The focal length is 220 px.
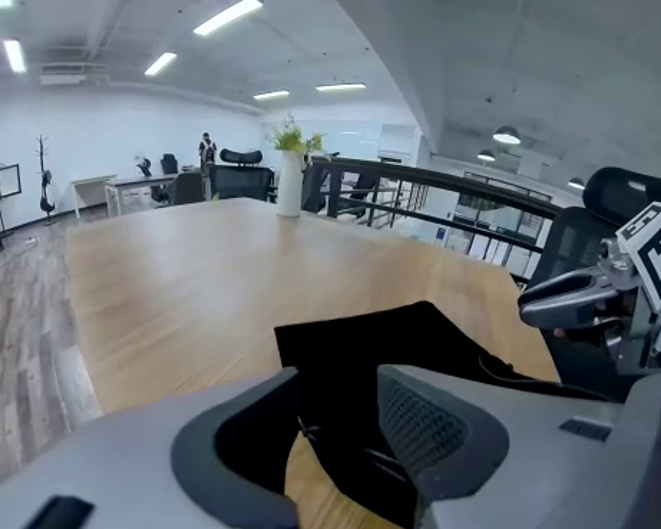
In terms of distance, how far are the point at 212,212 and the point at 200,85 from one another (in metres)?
6.058

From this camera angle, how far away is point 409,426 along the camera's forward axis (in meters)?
0.070

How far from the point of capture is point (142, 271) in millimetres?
325

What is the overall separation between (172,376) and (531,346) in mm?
471

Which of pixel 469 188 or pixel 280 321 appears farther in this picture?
pixel 469 188

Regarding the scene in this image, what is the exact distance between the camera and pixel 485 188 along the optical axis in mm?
854

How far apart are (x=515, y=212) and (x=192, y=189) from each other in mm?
6979

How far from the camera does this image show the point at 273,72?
14.064 ft

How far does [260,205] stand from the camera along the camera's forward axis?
933mm

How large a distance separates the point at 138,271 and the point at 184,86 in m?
6.290

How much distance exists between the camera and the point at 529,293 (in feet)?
0.641

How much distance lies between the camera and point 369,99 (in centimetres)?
441.1

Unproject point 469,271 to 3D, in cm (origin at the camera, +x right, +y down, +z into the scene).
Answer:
(36.3, 1.9, 50.5)

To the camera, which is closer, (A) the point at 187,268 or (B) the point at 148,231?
(A) the point at 187,268

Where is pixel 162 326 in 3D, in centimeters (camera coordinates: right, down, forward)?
(-20.7, 7.6, 22.5)

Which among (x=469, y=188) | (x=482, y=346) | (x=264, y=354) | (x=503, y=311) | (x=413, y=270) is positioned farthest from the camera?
(x=469, y=188)

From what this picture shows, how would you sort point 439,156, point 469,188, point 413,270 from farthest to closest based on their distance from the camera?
point 439,156 > point 469,188 > point 413,270

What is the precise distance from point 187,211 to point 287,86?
5.975 m

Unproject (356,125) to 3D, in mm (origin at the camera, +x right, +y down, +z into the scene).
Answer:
(629, -3508, 4864)

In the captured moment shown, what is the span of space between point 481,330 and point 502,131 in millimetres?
4514

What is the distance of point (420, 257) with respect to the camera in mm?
551

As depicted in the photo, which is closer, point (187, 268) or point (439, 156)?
point (187, 268)

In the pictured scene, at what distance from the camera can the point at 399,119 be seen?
14.668 feet
